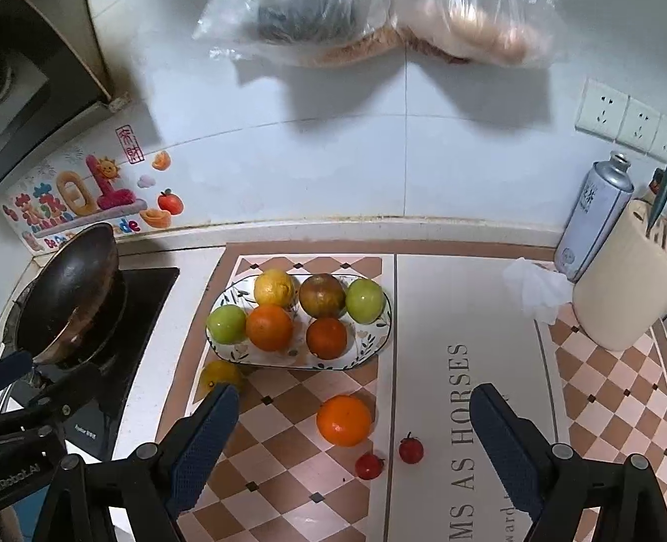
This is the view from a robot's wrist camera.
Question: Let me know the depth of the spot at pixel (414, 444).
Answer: Roughly 29.7 cm.

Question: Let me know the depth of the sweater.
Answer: I don't see the sweater anywhere in the frame.

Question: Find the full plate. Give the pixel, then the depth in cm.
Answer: (384, 332), 39.7 cm

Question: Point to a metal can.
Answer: (593, 216)

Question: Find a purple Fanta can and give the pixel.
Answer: I don't see the purple Fanta can anywhere in the frame.

